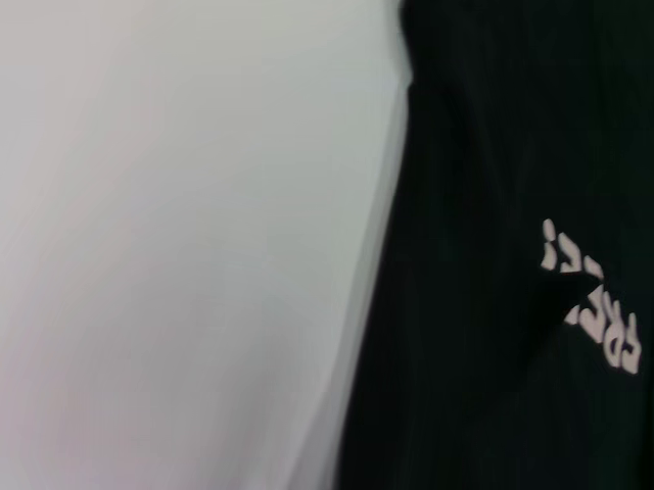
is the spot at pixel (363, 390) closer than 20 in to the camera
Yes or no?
Yes.
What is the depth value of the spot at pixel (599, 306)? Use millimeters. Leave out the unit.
412
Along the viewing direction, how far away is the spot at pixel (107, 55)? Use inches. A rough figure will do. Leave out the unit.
7
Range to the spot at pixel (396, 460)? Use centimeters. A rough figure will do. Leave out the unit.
23
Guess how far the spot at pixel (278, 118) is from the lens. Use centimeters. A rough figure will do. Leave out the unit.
21
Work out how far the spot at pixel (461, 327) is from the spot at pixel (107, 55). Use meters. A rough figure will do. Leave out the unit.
0.18
